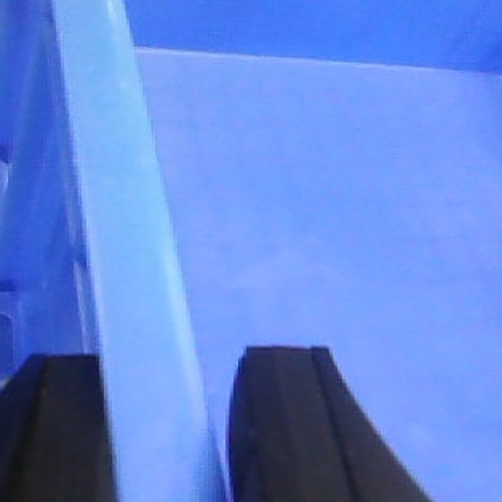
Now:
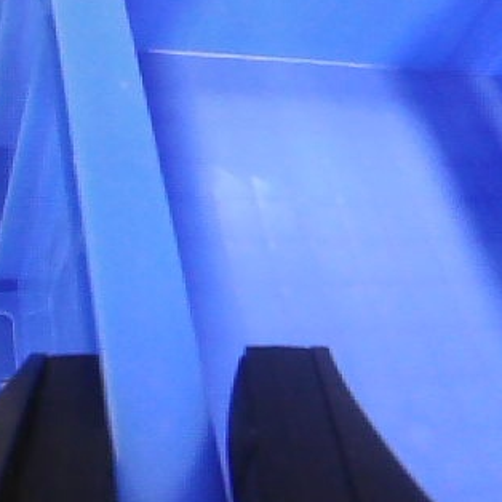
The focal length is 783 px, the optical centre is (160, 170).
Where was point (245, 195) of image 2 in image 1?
[244, 194]
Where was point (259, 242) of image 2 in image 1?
[258, 241]
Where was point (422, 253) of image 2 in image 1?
[421, 252]
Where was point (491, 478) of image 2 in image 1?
[490, 477]
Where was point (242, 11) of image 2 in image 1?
[241, 10]
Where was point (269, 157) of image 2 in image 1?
[268, 156]
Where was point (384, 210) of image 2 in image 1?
[383, 209]
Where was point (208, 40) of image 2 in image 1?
[207, 39]
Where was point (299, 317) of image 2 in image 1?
[298, 316]
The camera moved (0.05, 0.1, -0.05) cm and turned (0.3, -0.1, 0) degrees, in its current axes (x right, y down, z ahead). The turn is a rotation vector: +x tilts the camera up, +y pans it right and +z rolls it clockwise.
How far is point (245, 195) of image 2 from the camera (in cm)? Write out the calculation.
Match in image 1: (244, 194)
Lens distortion: small
With the camera's turn undone = (244, 194) rotated by (-0.3, 0.1, 0) degrees = (245, 198)
Shift in y = 198 - 195 = 3 px, too small to triangulate
Depth ≈ 34.4 cm
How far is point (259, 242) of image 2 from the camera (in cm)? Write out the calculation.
Match in image 1: (258, 241)
Lens distortion: small
With the camera's turn undone = (258, 241) rotated by (-0.3, 0.1, 0) degrees = (259, 245)
Shift in y = 245 - 242 = 3 px, too small to triangulate
Depth ≈ 33.3 cm
